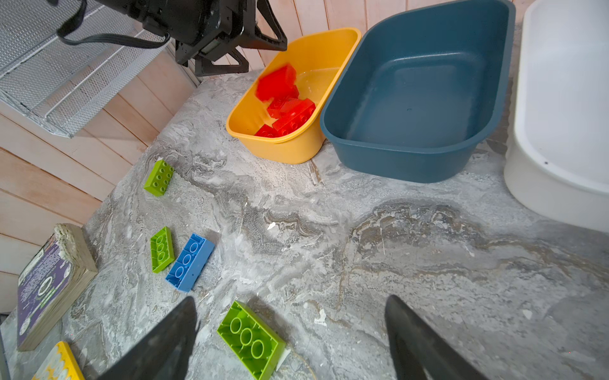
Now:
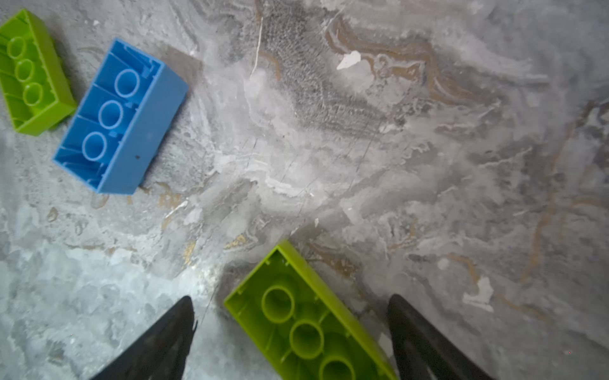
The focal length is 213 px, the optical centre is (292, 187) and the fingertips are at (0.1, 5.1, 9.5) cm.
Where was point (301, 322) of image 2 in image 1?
[244, 329]
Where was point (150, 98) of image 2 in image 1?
[200, 251]
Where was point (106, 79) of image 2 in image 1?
[187, 247]
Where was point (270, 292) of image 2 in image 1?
[233, 321]
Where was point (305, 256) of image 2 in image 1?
[252, 310]
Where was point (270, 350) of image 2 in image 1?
[233, 346]
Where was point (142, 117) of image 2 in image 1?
[196, 259]
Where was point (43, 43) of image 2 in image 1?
[168, 236]
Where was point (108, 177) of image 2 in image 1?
[181, 283]
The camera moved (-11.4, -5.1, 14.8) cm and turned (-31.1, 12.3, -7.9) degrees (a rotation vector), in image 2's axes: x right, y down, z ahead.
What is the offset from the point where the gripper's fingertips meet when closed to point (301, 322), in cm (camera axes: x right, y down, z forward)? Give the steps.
In image 1: (244, 329)
Lens distortion: small
Corrected for the turn = (244, 329) rotated by (31.1, -12.3, 7.9) degrees = (195, 192)
Shift in y = 192 − 322 = -130 px
Pixels from centre = 192 − 187 = 5 px
Depth = (focal length × move down − pixels from centre × move ahead) ÷ shift = (213 × (-5.1) − 5 × 14.8) ÷ (-130) = (-1086.3 − 74) ÷ (-130) = -1160.3 ÷ (-130) = 8.9 cm
Right of the camera ≈ 0.4 cm
Down from the camera ≈ 5.3 cm
From the fingertips = (right, down, depth) − fingertips = (0.4, 5.3, 8.9) − (0.1, 5.1, 9.5) = (0.3, 0.2, -0.6) cm
Between the fingers? yes
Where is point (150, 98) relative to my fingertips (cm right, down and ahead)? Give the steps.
In image 1: (200, 251)
Lens distortion: small, but non-square pixels can throw off triangulation
Depth ≈ 10.2 cm
Right of the camera ≈ -6.8 cm
Down from the camera ≈ -4.0 cm
From the fingertips = (right, down, depth) − fingertips = (-6.8, -4.0, 10.2) − (0.1, 5.1, 9.5) = (-6.9, -9.1, 0.7) cm
Between the fingers? no
